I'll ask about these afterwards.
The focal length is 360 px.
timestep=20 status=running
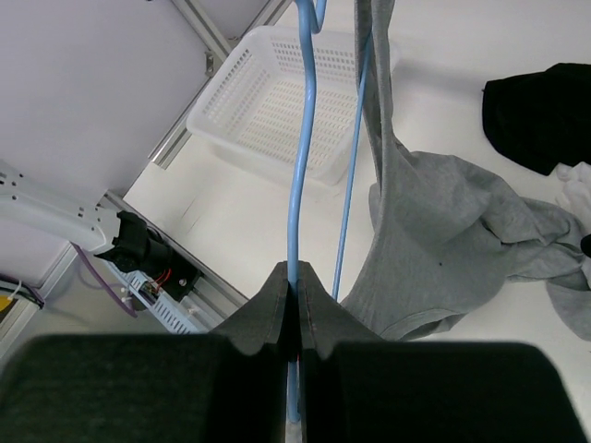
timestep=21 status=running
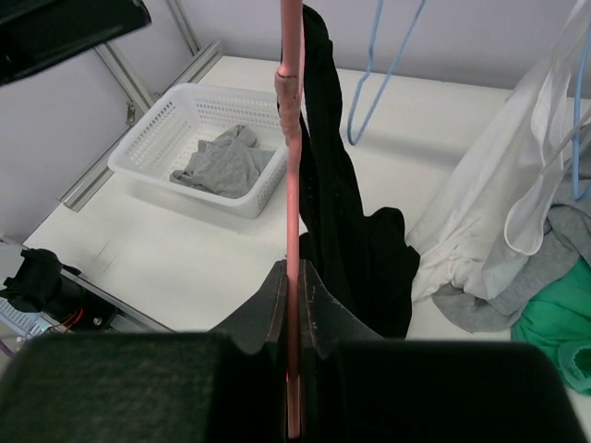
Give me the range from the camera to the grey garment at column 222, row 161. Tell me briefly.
Estimated at 67.2 cm.
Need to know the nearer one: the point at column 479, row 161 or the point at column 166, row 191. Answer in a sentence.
It looks like the point at column 479, row 161 is nearer.
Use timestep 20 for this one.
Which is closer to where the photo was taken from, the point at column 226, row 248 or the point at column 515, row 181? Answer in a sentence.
The point at column 515, row 181 is closest.
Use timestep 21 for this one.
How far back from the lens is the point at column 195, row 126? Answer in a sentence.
I'd estimate 84.7 cm.
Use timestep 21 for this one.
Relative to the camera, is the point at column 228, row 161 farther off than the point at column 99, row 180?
Nope.
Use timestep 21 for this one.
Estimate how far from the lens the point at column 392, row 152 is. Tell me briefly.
Roughly 70.2 cm from the viewpoint.
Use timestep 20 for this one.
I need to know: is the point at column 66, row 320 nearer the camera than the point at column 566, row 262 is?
Nope.
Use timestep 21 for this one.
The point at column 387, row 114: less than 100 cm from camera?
Yep.
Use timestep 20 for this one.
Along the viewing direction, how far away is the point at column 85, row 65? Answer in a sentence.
It's about 73.1 cm away.
